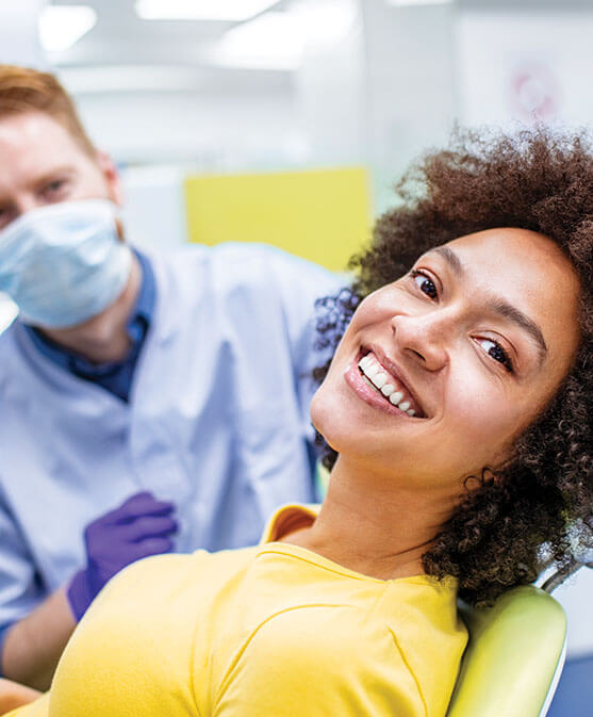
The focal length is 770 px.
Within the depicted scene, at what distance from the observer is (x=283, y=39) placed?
6047 mm

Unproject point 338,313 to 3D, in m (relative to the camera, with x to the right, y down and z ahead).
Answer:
(0.07, -0.07, 1.26)

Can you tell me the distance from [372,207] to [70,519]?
143 cm

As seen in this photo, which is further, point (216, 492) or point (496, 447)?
point (216, 492)

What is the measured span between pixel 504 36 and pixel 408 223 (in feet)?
8.09

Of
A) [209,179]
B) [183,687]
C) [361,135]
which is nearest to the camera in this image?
[183,687]

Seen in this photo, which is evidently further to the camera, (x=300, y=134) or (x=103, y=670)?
(x=300, y=134)

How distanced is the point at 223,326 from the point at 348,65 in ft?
6.24

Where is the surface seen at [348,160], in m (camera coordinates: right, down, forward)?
(0.17, -0.66, 2.56)

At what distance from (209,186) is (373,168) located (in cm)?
68

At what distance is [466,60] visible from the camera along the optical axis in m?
3.17

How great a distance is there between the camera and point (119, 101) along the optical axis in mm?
7199

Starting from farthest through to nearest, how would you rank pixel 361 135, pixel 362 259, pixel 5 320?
pixel 361 135 > pixel 5 320 > pixel 362 259

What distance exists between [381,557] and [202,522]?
580 millimetres

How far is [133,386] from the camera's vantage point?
1.46 m

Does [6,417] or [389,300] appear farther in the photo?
[6,417]

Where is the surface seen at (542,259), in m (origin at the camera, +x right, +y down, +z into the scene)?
(0.29, -0.12, 0.90)

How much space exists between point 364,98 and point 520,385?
235 cm

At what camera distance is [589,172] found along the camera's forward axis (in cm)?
96

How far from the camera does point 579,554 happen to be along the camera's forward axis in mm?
904

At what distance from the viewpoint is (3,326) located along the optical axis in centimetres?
152

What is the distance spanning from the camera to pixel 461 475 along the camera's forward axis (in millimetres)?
880

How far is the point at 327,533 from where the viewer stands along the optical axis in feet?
3.19
